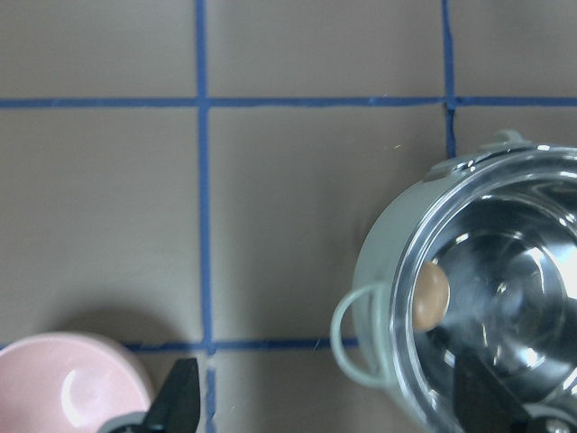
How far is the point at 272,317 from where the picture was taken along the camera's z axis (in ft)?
1.326

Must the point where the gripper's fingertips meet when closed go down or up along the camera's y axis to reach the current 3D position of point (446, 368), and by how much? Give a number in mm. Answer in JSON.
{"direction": "down", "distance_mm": 70}

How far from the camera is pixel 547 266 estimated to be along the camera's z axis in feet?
1.226

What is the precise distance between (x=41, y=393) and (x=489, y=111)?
19.92 inches

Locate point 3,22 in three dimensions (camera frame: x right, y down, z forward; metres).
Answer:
(-0.281, -0.191, 0.405)

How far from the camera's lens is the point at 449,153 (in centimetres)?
41.9

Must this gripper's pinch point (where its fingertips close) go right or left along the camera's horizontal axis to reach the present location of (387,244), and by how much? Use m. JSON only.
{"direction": "right", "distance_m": 0.059}

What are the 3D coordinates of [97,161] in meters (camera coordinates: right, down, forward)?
(-0.186, -0.054, 0.403)

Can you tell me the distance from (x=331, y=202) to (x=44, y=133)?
285 mm

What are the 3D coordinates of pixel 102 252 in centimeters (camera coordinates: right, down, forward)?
(-18.0, 3.3, 40.0)

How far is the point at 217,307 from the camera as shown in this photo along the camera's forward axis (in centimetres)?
40.2

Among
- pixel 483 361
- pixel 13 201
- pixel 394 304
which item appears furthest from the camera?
pixel 13 201

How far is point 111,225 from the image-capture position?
40.1 centimetres

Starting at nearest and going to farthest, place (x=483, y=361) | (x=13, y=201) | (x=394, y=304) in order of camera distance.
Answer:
(x=394, y=304) < (x=483, y=361) < (x=13, y=201)

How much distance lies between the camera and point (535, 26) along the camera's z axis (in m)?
0.428

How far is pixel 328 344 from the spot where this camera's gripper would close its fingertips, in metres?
0.255

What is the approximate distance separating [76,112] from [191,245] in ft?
0.560

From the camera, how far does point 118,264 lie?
40.0 centimetres

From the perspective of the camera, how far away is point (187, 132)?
1.338 feet

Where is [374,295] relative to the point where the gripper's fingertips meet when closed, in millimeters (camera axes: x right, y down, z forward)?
(46, -4, 130)

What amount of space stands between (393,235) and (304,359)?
6.69 inches

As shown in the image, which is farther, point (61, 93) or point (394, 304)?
point (61, 93)

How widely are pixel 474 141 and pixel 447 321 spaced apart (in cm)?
18.3

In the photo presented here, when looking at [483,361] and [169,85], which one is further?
[169,85]

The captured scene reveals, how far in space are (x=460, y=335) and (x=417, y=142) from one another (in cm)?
18.6

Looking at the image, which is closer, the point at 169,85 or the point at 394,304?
the point at 394,304

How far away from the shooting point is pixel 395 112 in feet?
1.370
